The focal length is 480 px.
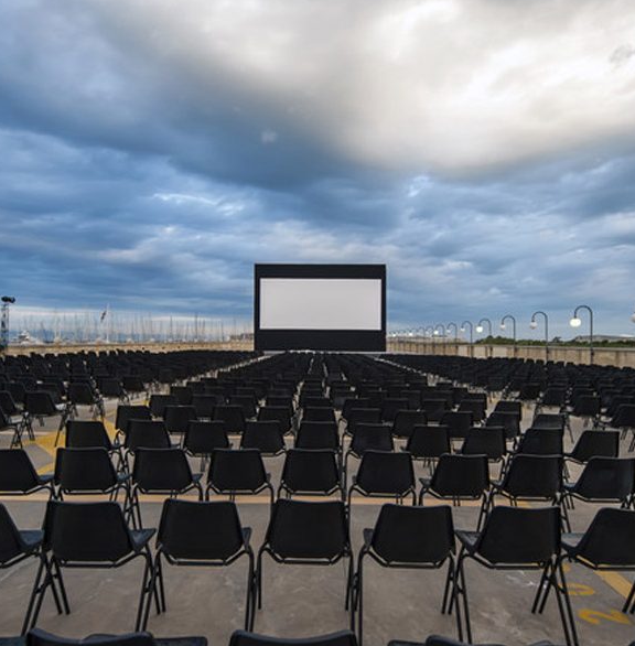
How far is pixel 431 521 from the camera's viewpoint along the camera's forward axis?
266cm

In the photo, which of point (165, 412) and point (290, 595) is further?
point (165, 412)

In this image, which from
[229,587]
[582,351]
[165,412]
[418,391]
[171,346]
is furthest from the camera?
[171,346]

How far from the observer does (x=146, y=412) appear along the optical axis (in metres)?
6.43

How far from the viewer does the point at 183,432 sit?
21.1ft

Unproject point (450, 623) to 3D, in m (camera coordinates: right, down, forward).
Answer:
(0.77, 1.75, 2.79)

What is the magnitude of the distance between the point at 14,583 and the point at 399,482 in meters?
2.82

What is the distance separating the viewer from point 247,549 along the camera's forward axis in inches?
105

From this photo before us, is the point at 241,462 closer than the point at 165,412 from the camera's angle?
Yes

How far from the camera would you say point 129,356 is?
20042mm

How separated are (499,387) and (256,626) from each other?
35.7ft

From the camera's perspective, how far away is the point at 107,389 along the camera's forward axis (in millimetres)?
9862

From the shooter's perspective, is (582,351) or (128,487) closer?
(128,487)

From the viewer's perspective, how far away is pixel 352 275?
35.1 m

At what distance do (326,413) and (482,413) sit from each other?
2.65 m

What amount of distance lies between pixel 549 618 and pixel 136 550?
8.02 ft

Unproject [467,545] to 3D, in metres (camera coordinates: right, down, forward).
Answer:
(0.91, 1.34, 2.90)

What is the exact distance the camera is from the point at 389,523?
2.68m

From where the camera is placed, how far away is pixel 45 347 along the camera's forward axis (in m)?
26.3

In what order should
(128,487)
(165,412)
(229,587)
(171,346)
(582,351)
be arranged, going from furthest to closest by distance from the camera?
(171,346) > (582,351) > (165,412) > (128,487) > (229,587)

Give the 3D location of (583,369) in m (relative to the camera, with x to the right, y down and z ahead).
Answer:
(7.97, 1.41, 14.44)

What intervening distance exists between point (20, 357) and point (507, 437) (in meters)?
15.5

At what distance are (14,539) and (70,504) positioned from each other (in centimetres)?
36
